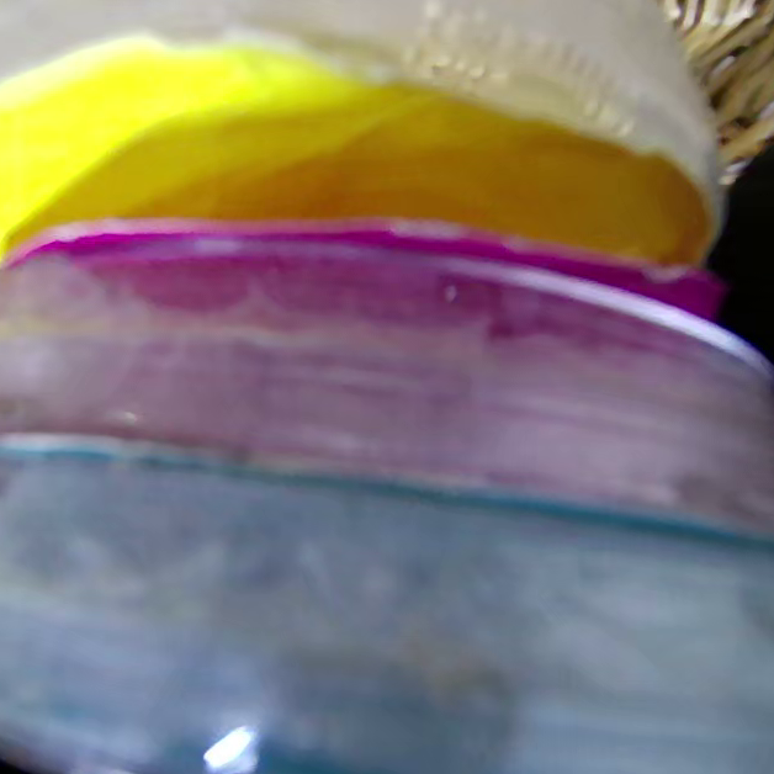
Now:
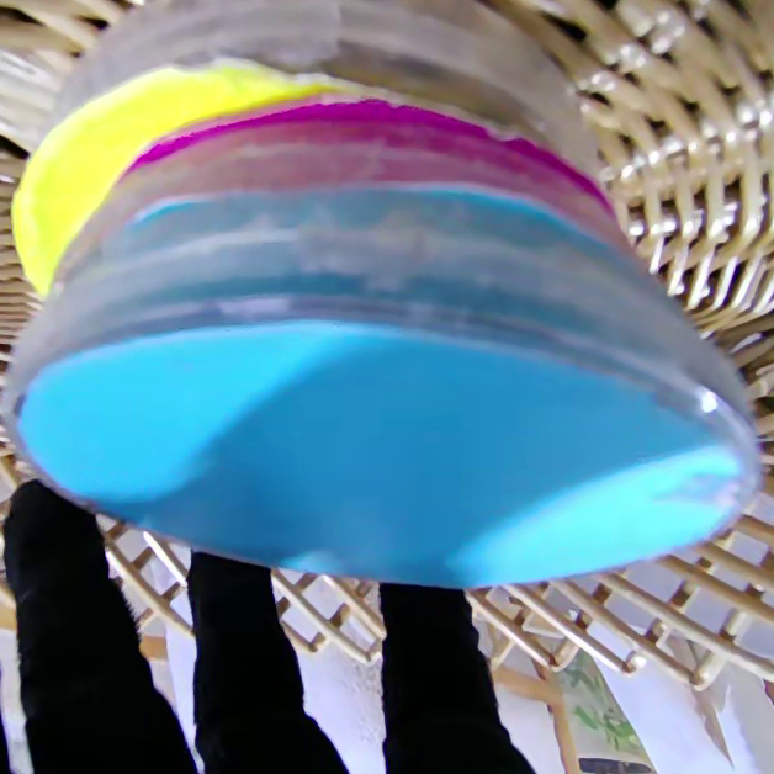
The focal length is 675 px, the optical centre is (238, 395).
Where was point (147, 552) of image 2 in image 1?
hidden
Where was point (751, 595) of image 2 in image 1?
hidden
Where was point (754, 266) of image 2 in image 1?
out of view
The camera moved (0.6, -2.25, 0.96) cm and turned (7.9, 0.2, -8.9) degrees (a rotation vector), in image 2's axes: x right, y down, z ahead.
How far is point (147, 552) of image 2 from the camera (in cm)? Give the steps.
Match in image 1: hidden, so can't triangulate
Depth by eye ≈ 18.4 cm
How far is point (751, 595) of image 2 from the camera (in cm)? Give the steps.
Match in image 1: hidden, so can't triangulate
Depth by eye ≈ 14.1 cm
